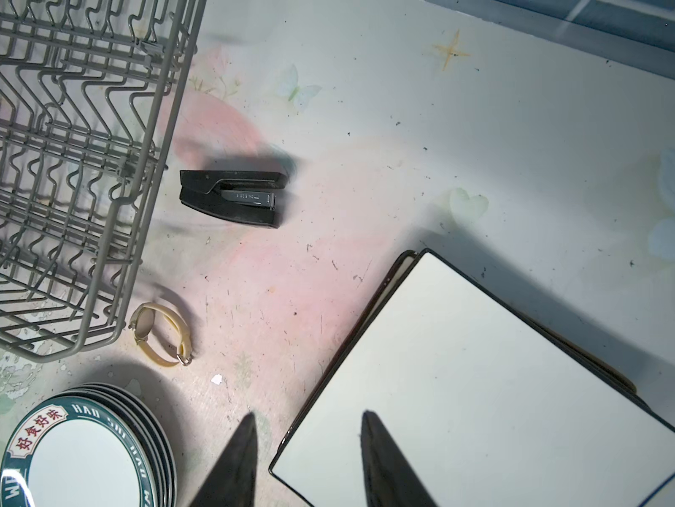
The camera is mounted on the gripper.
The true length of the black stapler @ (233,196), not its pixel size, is 4 inches.
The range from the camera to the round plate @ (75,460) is 12 inches.
